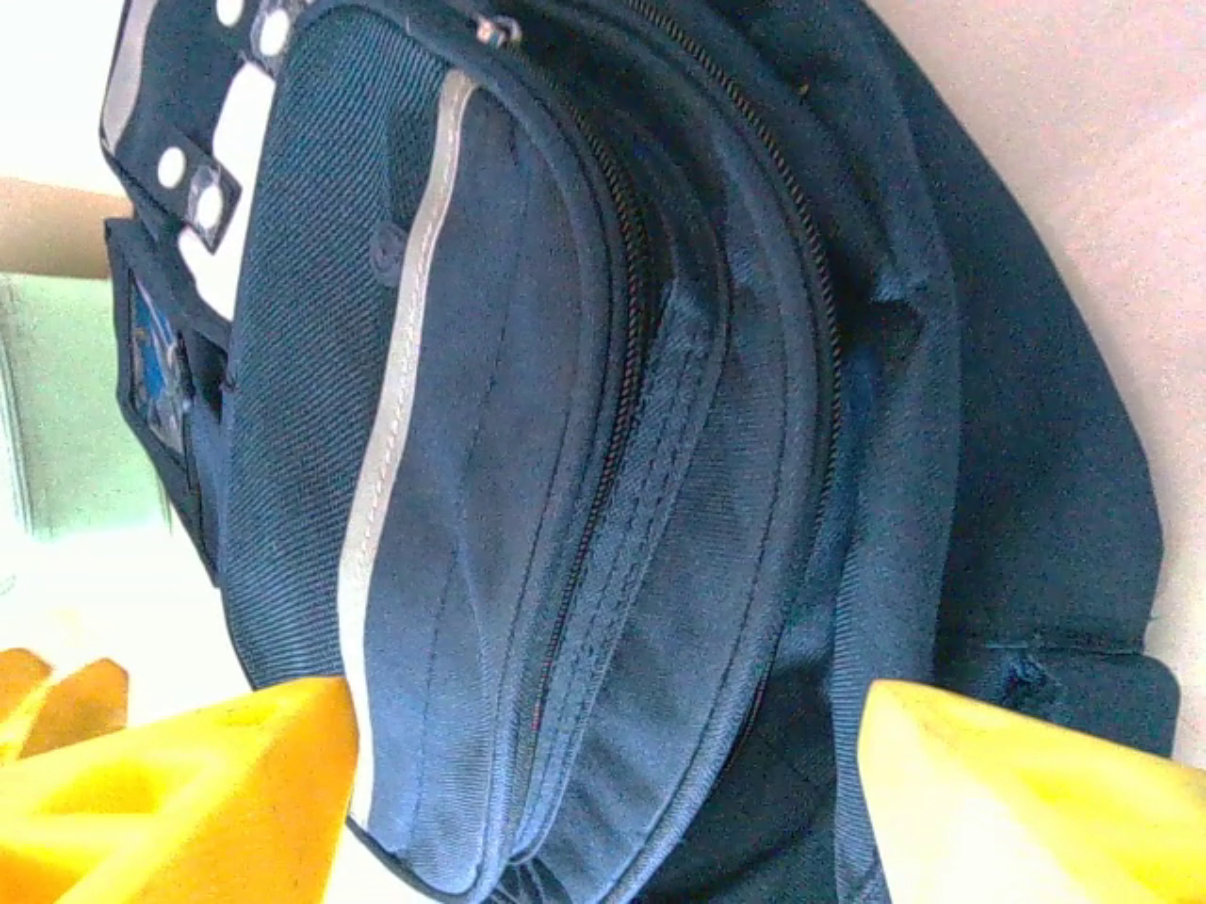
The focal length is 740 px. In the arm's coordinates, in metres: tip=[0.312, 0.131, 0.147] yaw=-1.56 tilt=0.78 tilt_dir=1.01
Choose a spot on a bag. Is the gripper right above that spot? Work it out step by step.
Bag: at (634, 262)
Spot straight below the gripper: (930, 550)
Error right in the image ≈ -0.026 m
Error up in the image ≈ 0.065 m
Image right, in the arm's axes = (cos(yaw), sin(yaw)) = (cos(-1.56), sin(-1.56)) = (0.011, -1.000)
Image up, in the arm's axes = (-sin(yaw), cos(yaw)) = (1.000, 0.011)
Move = error right × image right + error up × image up = -0.026 × (0.011, -1.000) + 0.065 × (1.000, 0.011) = (0.065, 0.027) m
New position = tip + move = (0.312, 0.131) + (0.065, 0.027) = (0.377, 0.158) m
Distance to move = √(0.065² + 0.027²) = 0.070 m
Lined up (within 0.02 m)? 0.070 ≥ 0.02, so no
